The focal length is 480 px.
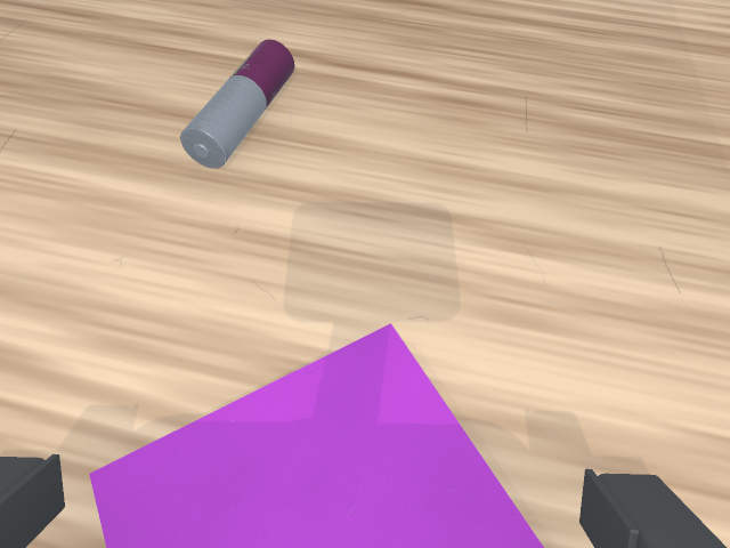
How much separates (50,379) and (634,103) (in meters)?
0.25

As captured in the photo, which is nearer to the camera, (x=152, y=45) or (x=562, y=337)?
(x=562, y=337)

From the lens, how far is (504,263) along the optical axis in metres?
0.16

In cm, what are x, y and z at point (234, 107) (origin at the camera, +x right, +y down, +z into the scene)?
(-4.9, -6.3, 18.0)

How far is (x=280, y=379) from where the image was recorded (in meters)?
0.13

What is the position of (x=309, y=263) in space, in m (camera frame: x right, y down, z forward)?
(-0.019, -0.004, 0.160)

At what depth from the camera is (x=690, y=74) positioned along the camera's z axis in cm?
23.4

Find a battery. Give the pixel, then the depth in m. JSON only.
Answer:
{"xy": [237, 105], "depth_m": 0.181}

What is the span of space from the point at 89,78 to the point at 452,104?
0.540 feet

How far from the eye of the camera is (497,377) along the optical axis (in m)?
0.14

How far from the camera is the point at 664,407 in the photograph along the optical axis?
13.5 cm

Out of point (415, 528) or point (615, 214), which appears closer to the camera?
point (415, 528)

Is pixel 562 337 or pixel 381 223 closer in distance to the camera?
pixel 562 337

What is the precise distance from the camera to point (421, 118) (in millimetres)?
207

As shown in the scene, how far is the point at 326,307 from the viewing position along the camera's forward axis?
0.492ft

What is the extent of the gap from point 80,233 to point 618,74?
0.808 ft

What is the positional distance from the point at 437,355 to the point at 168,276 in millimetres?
90

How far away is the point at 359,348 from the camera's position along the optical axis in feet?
0.45
